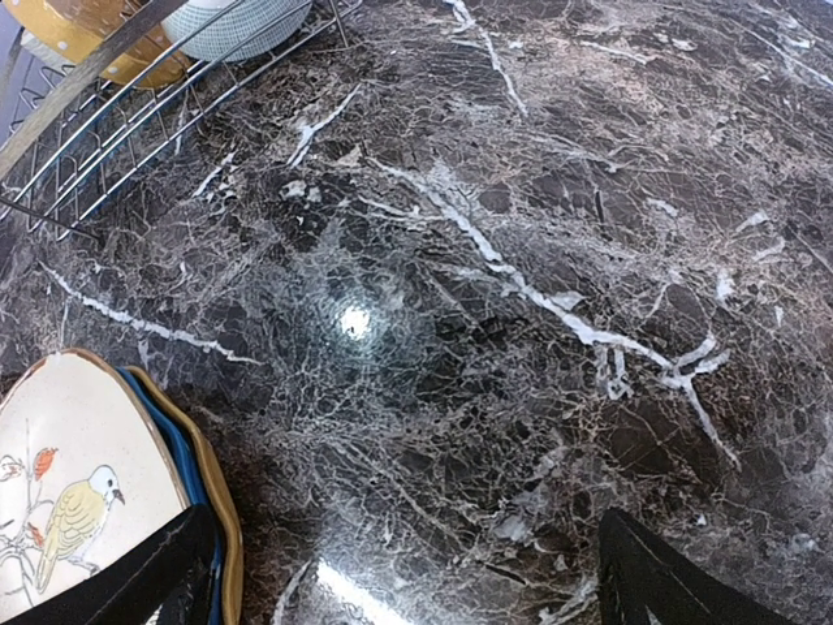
* **fingertip-to-white bowl at (247, 18) distance:** 27.5 centimetres
* **TCP lateral offset to the cream bird plate at (91, 485):** 15.5 centimetres left
* **the cream bird plate at (91, 485) forward distance from tips along the gripper's pointing direction:** 5.6 centimetres
